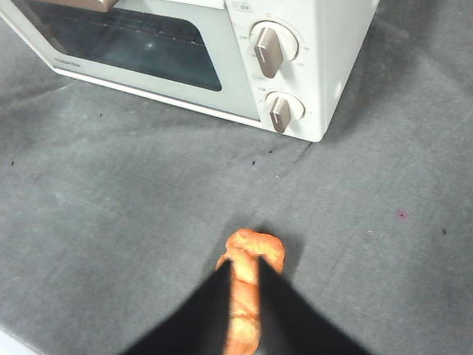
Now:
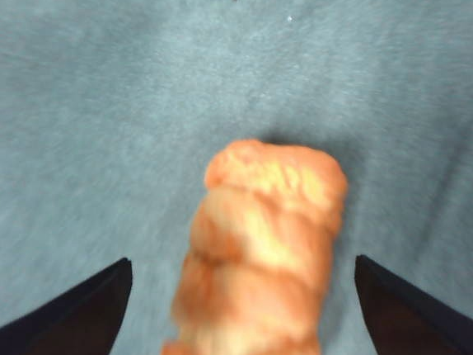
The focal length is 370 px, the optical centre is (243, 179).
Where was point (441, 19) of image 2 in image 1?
[346, 184]
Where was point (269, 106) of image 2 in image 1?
[261, 215]
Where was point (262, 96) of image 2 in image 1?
[259, 210]
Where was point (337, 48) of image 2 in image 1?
[297, 192]
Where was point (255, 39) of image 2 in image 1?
[259, 183]
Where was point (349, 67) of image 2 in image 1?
[301, 201]
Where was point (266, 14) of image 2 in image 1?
[266, 172]
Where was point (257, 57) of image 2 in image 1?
[259, 192]
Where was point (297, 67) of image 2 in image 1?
[276, 199]
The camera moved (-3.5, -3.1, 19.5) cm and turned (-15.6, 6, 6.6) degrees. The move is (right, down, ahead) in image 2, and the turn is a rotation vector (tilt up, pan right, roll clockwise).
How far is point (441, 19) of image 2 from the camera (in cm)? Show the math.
In image 1: (346, 184)
Lens distortion: small
With the camera's turn undone = (346, 184) rotated by (15.6, -6, -6.6) degrees = (302, 72)
Parallax in x = 302 − 441 = -139 px
Pixels from centre = 302 − 243 = 59 px
Depth = (focal length × move right − pixels from centre × move ahead) / parallax = (370 × (-3.5) − 59 × 19.5) / (-139) = (-1295 − 1150.5) / (-139) = -2445.5 / (-139) = 17.6 cm
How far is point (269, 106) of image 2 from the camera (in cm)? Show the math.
In image 1: (261, 215)
Lens distortion: small
With the camera's turn undone = (261, 215) rotated by (15.6, -6, -6.6) degrees = (220, 114)
Parallax in x = 220 − 269 = -49 px
Pixels from centre = 220 − 243 = -23 px
Depth = (focal length × move right − pixels from centre × move ahead) / parallax = (370 × (-3.5) − (-23) × 19.5) / (-49) = (-1295 − (-448.5)) / (-49) = -846.5 / (-49) = 17.3 cm
